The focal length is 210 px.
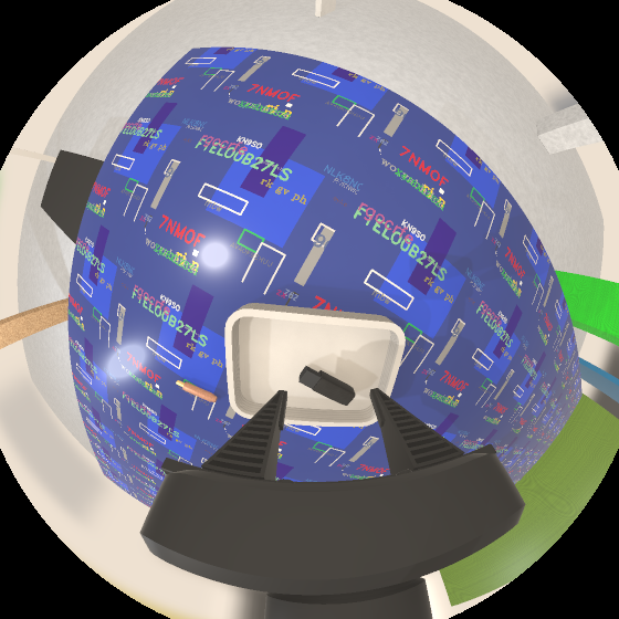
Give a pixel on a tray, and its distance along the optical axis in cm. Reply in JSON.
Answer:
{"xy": [318, 347], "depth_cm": 19.0}

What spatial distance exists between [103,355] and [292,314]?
29.5 cm

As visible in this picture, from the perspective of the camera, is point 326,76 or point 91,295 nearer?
point 326,76

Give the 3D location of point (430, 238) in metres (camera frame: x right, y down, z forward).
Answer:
(0.115, -0.068, 0.171)

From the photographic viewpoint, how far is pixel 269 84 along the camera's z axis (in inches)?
5.06

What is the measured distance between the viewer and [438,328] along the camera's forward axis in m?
0.191

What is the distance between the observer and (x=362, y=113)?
14.0 cm

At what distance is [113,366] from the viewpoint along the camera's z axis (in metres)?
0.200

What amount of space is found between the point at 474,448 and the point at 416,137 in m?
0.497

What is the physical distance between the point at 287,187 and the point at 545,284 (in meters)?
0.400

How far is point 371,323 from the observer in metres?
0.164

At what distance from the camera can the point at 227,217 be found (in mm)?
165

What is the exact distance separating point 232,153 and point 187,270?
0.120m

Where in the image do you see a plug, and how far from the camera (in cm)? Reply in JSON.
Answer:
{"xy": [327, 386], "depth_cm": 18.0}

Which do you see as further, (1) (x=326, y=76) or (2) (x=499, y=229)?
(2) (x=499, y=229)

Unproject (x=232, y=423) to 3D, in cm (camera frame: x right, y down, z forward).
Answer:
(-9.2, 13.7, 21.6)

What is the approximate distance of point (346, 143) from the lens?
15.0 centimetres

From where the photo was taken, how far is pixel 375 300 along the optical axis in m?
0.184
